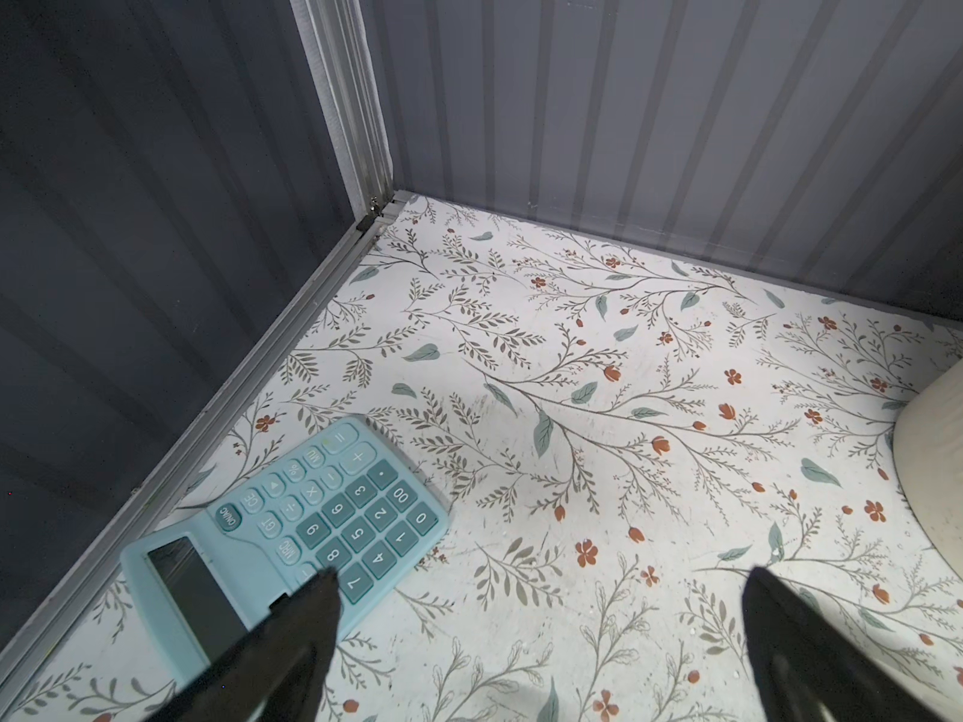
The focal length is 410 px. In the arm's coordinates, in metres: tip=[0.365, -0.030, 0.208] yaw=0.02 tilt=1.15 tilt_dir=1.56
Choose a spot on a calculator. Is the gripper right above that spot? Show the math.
Calculator: at (336, 507)
Going straight down, the gripper lands at: (510, 669)
Offset right in the image ≈ -0.117 m
Offset up in the image ≈ 0.080 m
Image right, in the arm's axes = (cos(yaw), sin(yaw)) = (cos(0.02), sin(0.02)) = (1.000, 0.020)
Image up, in the arm's axes = (-sin(yaw), cos(yaw)) = (-0.020, 1.000)
Move = offset right · image right + offset up · image up = -0.117 · (1.000, 0.020) + 0.080 · (-0.020, 1.000) = (-0.119, 0.078) m
Target = tip + move = (0.365, -0.030) + (-0.119, 0.078) = (0.246, 0.048) m
Length of the move = √((-0.119)² + 0.078²) = 0.142 m
Lined up (within 0.02 m)? 0.142 ≥ 0.02, so no
